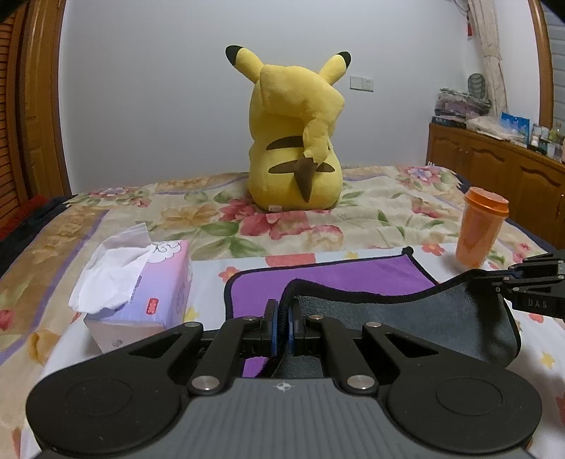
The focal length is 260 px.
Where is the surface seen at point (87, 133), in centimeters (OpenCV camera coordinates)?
(-124.2, -69.8, 118.7)

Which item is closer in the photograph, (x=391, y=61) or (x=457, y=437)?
(x=457, y=437)

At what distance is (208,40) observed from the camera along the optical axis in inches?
43.78

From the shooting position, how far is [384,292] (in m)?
0.32

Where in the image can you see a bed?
(317, 219)

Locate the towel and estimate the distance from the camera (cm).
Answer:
[335,278], 35.1 cm

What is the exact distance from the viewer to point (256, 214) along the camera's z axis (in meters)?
0.60

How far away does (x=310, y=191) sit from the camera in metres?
0.57

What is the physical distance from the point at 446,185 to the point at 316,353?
985mm

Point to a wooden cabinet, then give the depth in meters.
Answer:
(494, 165), 1.090 meters

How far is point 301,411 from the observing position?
0.165 ft

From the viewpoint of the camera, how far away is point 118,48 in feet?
3.22

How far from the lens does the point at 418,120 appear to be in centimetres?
156.6

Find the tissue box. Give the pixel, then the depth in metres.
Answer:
(141, 286), 0.231 metres

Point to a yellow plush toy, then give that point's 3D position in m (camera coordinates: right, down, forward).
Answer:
(295, 141), at (0.022, -0.230, 0.553)

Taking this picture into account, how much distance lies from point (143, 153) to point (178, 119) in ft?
0.98

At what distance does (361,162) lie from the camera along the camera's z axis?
1.67 metres

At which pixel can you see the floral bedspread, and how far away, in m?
(219, 226), 0.532 m

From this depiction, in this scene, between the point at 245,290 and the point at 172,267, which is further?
the point at 245,290

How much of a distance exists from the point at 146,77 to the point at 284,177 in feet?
4.21

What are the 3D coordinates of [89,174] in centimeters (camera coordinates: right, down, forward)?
(-127.2, -45.4, 132.1)

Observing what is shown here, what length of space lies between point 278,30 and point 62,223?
146.7 centimetres

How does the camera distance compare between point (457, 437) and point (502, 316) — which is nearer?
point (457, 437)
